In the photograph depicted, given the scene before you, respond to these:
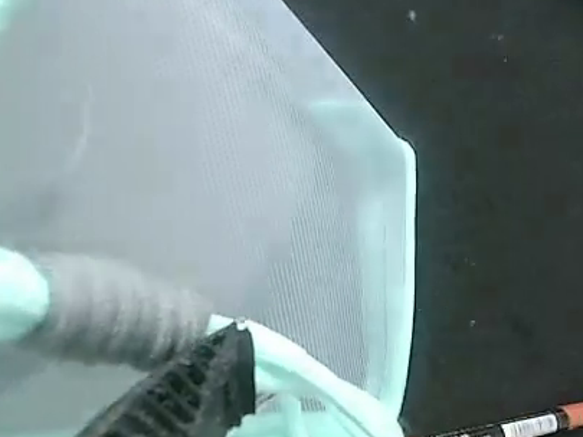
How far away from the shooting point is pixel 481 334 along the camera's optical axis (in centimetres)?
28.9

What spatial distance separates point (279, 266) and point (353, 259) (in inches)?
1.43

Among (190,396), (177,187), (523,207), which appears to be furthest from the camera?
(523,207)

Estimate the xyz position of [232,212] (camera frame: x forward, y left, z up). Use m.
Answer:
(0.268, 0.024, 0.003)

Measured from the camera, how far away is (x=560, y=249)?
0.325m

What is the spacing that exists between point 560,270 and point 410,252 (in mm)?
86

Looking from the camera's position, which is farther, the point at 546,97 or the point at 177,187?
the point at 546,97

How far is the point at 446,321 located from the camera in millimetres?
286

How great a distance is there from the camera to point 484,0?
0.399 m

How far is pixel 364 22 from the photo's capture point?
0.360 meters

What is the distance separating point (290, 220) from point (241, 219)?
24 mm

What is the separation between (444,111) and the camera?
1.136ft

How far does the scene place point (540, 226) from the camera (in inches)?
12.94

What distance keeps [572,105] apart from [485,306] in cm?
15.2

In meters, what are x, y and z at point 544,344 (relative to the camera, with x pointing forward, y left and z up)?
(0.296, -0.116, -0.058)

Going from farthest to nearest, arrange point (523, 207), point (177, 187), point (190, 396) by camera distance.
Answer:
point (523, 207) > point (177, 187) > point (190, 396)

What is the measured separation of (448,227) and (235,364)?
0.211 metres

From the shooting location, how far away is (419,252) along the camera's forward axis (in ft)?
0.984

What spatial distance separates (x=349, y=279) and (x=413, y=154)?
69 millimetres

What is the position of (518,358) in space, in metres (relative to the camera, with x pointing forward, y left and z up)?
(0.288, -0.102, -0.063)

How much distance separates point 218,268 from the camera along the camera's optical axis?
257mm

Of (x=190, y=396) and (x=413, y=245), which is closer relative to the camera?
(x=190, y=396)

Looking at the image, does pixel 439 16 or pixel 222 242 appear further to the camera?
pixel 439 16
